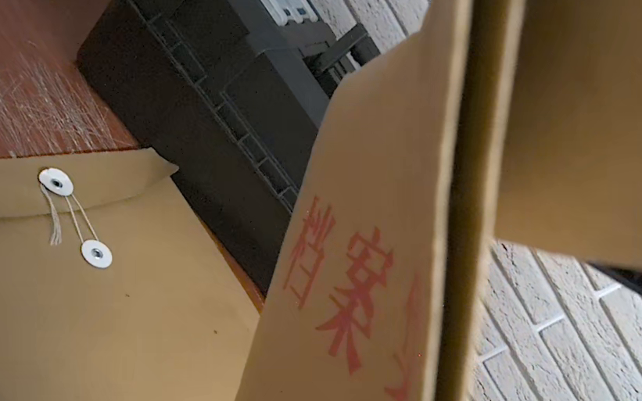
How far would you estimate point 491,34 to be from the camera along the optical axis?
74 mm

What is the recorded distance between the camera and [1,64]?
0.500 meters

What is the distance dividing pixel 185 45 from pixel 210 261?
0.186m

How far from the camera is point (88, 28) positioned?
616 millimetres

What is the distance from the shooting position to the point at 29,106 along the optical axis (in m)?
0.496

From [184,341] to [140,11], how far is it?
0.897 ft

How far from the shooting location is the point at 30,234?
0.418 meters

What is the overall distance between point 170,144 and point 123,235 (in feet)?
0.371

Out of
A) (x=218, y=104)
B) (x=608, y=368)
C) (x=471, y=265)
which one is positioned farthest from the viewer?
(x=608, y=368)

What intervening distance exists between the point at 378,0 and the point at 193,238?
1.268 feet

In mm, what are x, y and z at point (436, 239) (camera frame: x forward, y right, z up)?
(76, 17, -6)

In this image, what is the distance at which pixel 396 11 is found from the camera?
718mm

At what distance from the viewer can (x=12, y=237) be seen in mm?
407

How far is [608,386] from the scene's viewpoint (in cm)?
64.7

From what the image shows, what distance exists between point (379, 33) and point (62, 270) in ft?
1.581

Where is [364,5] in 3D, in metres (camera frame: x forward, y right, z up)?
(0.735, 0.064, 0.233)

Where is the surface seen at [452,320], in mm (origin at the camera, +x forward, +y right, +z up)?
(74, 19, -17)

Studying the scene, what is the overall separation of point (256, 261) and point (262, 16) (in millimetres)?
221

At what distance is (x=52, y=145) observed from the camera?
48.8 centimetres

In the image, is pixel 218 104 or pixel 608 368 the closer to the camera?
pixel 218 104

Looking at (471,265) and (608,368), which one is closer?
(471,265)

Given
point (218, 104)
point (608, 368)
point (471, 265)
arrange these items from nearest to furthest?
point (471, 265)
point (218, 104)
point (608, 368)
